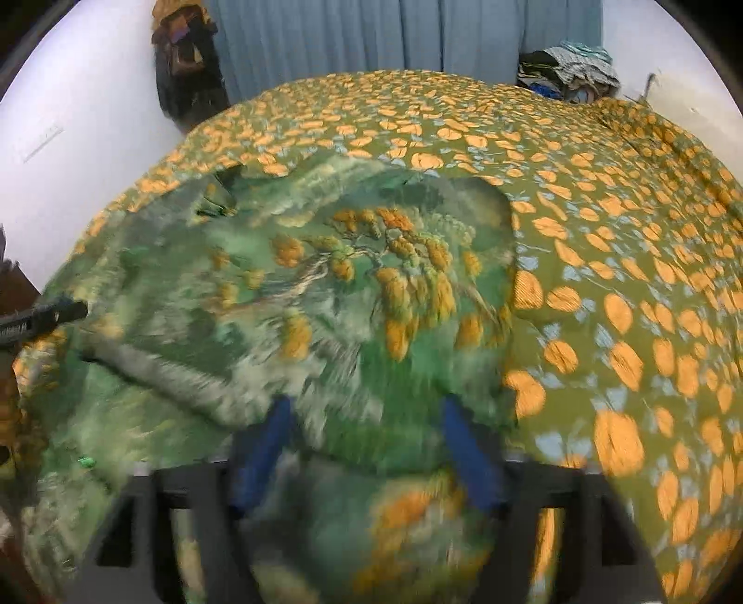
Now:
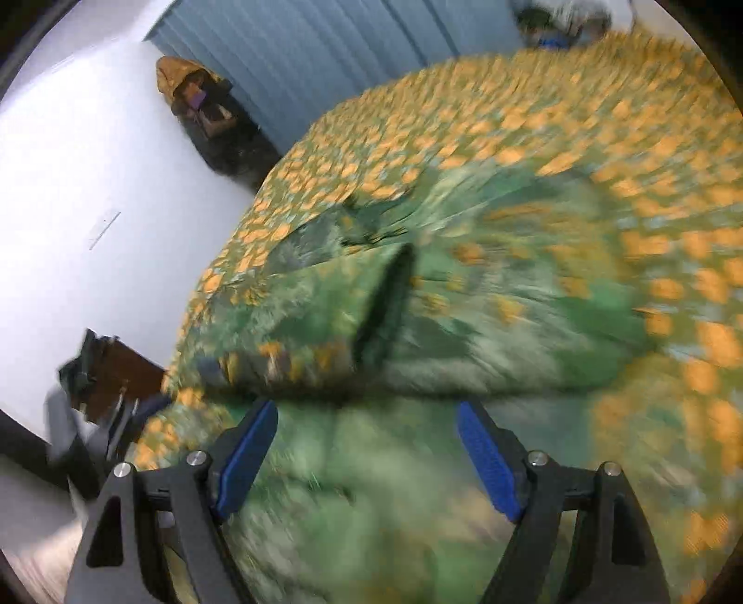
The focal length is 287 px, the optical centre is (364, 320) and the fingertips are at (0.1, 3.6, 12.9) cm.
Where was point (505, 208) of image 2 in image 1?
[359, 207]
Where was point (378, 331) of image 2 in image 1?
[156, 312]
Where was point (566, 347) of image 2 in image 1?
[344, 408]
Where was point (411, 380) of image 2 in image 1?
[167, 379]
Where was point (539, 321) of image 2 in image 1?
[325, 363]
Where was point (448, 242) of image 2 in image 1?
[275, 230]
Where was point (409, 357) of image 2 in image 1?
[170, 354]
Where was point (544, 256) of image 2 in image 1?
[371, 282]
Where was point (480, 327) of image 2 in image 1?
[256, 346]
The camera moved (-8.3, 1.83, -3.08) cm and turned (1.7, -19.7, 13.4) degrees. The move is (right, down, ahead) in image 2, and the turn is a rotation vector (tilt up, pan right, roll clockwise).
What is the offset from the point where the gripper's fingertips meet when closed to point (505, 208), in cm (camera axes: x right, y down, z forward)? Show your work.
Match in image 1: (359, 207)
Lens distortion: too large to triangulate
Depth by eye ≈ 22.4 cm
Right of the camera ≈ 12.8 cm
Down from the camera ≈ -10.3 cm
Offset = (right, down, depth) − fingertips = (12.8, -10.3, 22.4) − (0.1, 3.6, 12.9) = (12.7, -13.9, 9.5) cm
Is that point where the fingertips would close? no
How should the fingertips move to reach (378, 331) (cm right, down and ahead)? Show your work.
Match in image 1: (156, 312)
Lens distortion: too large to triangulate
Depth by eye ≈ 22.2 cm
Right of the camera = (x − centre x) × depth / focal length = (378 − 364) × 22.2 / 287 = 1.1 cm
Down from the camera = (y − centre y) × depth / focal length = (331 − 320) × 22.2 / 287 = 0.9 cm
Offset = (right, down, depth) − fingertips = (1.1, 0.9, 22.2) − (0.1, 3.6, 12.9) = (1.0, -2.7, 9.3) cm
Is that point where the fingertips would close? no
